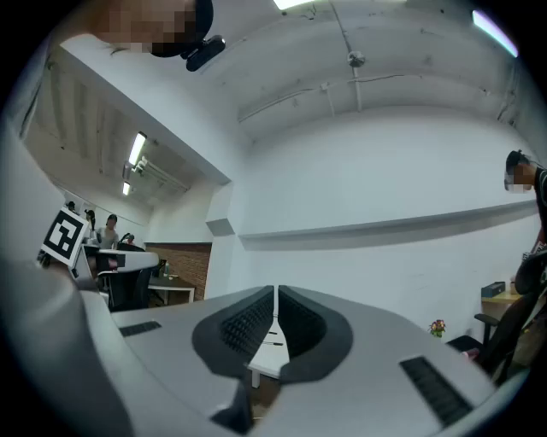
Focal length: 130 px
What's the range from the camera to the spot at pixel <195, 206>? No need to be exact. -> around 230cm
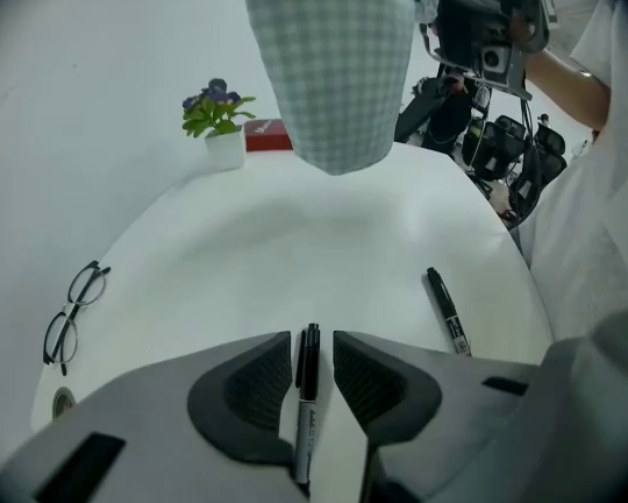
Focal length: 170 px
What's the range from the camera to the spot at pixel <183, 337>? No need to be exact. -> around 12cm
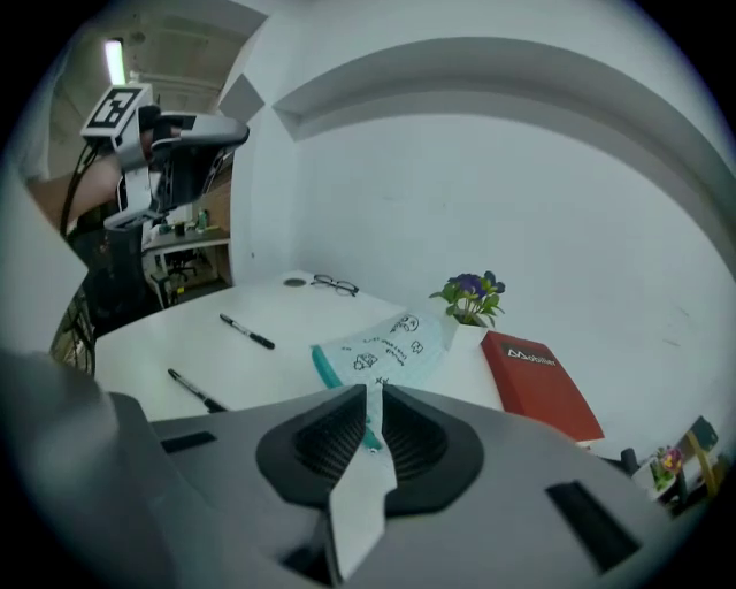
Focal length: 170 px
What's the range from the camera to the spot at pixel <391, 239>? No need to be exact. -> around 54cm
